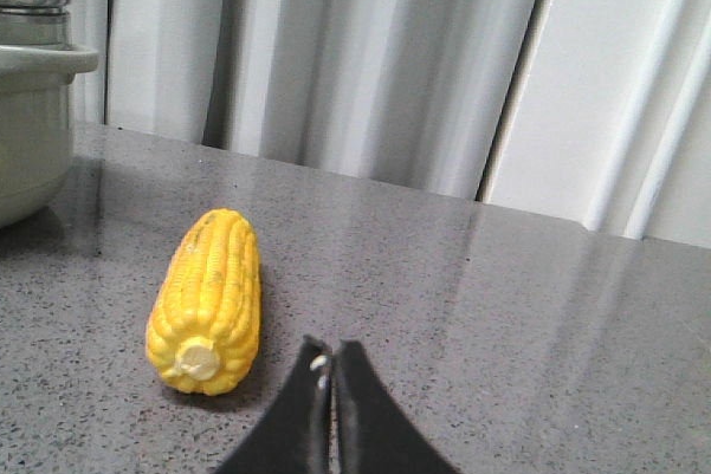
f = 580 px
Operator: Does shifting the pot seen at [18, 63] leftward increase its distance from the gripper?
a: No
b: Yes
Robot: b
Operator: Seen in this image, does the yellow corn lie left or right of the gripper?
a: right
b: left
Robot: b
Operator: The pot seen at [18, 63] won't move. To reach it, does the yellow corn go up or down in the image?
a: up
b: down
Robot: a
